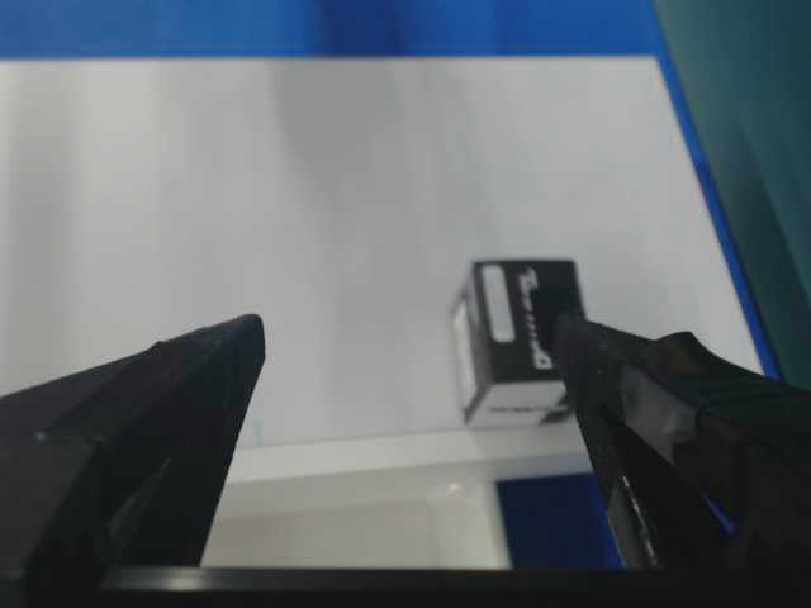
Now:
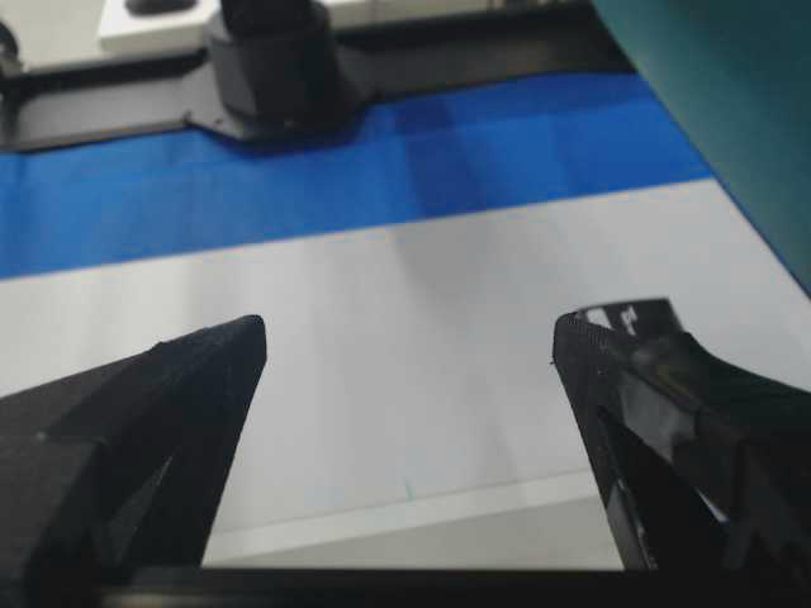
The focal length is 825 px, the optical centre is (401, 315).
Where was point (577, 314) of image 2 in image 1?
[473, 269]
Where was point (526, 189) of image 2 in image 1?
[445, 1]
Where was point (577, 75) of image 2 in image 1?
out of view
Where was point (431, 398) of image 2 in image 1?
[299, 319]
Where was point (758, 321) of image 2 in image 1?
[662, 260]
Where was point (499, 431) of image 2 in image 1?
[369, 370]
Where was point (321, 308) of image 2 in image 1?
[181, 176]
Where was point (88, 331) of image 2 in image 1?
out of view
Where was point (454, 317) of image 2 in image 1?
[337, 211]
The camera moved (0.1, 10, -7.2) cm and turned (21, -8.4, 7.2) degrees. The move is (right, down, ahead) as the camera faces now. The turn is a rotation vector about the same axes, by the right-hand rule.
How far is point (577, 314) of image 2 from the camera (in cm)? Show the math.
In image 1: (473, 269)
Lens distortion: small
Without the rotation = (473, 269) rotated by (-21, 8.4, -7.2) degrees = (618, 565)
Parallax in y = 565 - 314 = 251 px
Pixels from centre = 565 - 315 = 250 px
Depth = (focal length * move down - pixels from centre * move ahead) / parallax = (825 * 10 - 250 * (-7.2)) / 251 = (8250 - (-1800)) / 251 = 10050 / 251 = 40.0 cm
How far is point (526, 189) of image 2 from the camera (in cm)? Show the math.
In image 1: (445, 1)
Lens distortion: small
Without the rotation = (445, 1) rotated by (-21, 8.4, -7.2) degrees = (543, 305)
Parallax in y = 305 - 189 = 116 px
Pixels from centre = 305 - 315 = -10 px
Depth = (focal length * move down - pixels from centre * move ahead) / parallax = (825 * 10 - (-10) * (-7.2)) / 116 = (8250 - 72) / 116 = 8178 / 116 = 70.5 cm
